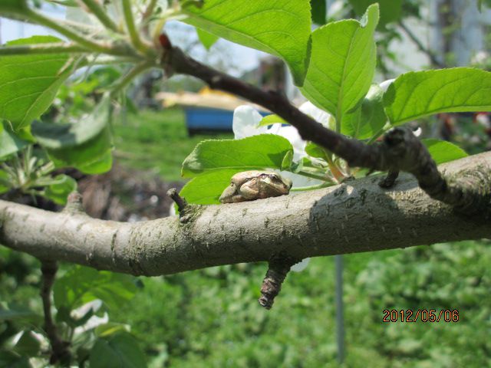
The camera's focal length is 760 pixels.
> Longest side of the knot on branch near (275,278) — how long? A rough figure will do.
About 1 inch.
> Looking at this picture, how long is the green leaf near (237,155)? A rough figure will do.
That's around 2 inches.
